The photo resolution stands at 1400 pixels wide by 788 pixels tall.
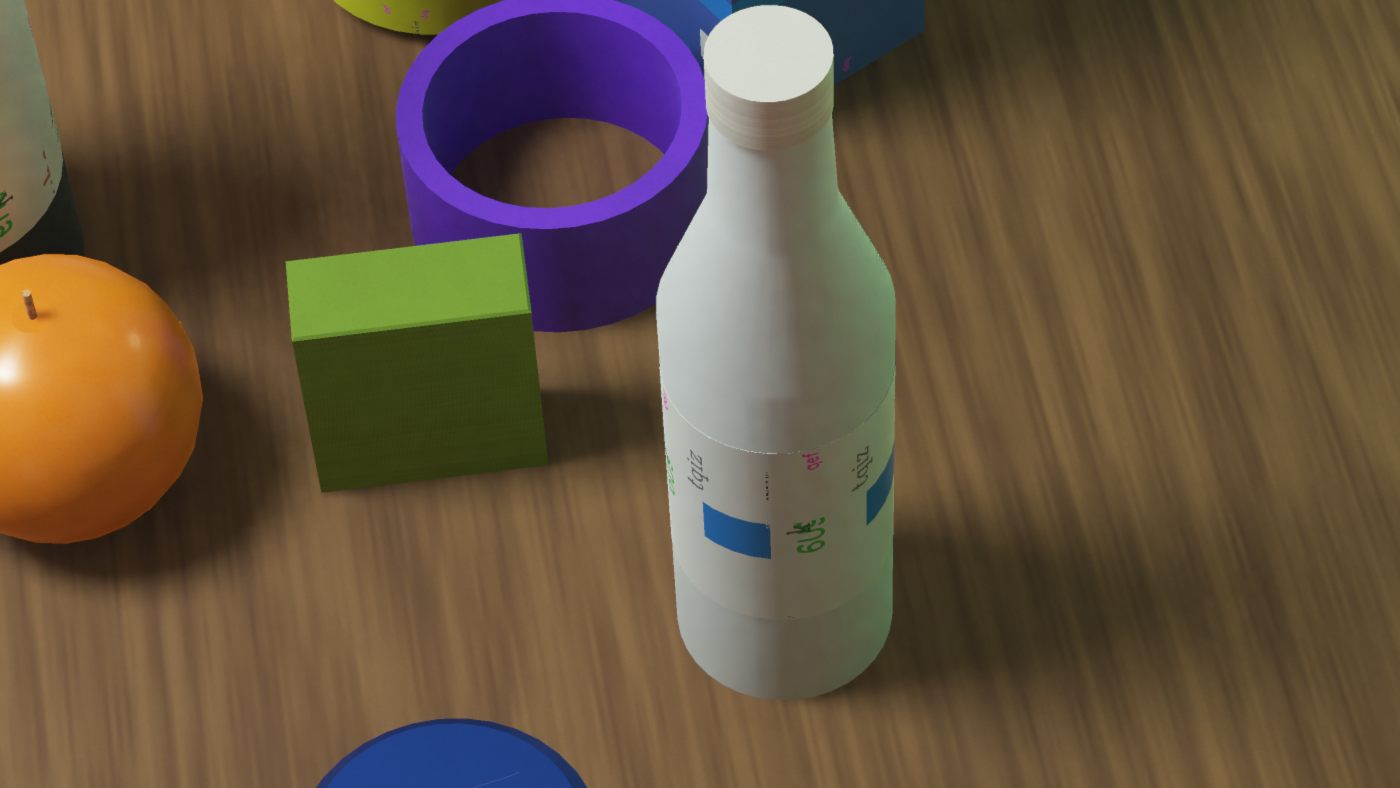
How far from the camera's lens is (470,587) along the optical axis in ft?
3.549

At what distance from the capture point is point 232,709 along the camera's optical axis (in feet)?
3.478

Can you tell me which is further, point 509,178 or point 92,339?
point 509,178

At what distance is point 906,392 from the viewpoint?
1.118 meters

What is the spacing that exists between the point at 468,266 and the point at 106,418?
0.350 ft

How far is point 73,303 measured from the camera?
3.456 ft

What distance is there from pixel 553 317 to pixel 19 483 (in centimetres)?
17.1

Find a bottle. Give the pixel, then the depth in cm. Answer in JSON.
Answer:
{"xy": [778, 382], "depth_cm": 94.3}

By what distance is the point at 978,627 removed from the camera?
106.8cm

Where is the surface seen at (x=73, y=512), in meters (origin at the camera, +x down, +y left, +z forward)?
(0.032, 0.172, 1.056)

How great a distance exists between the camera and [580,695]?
1059 millimetres

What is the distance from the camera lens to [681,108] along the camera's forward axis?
3.717ft

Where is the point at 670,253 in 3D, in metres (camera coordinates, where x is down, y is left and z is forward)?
(-0.041, 0.009, 1.129)

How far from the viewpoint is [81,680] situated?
1.067m

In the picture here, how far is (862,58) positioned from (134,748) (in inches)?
12.48

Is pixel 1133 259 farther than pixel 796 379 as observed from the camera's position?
Yes

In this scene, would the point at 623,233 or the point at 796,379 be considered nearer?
the point at 796,379

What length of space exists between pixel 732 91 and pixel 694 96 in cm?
24.3
